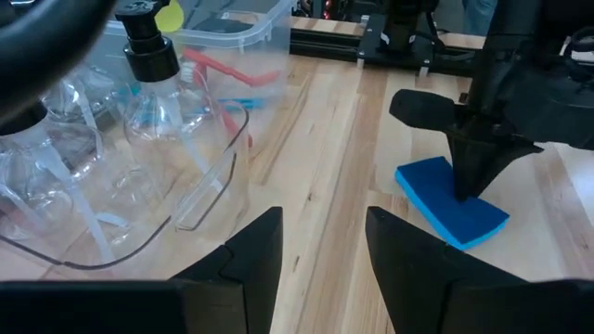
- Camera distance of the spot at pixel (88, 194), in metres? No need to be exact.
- 0.21 metres
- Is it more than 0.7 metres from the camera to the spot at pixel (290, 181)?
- No
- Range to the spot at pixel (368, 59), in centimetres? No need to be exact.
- 51 centimetres
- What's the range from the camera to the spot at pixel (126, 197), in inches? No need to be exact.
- 13 inches
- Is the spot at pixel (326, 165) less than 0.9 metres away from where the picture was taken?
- Yes
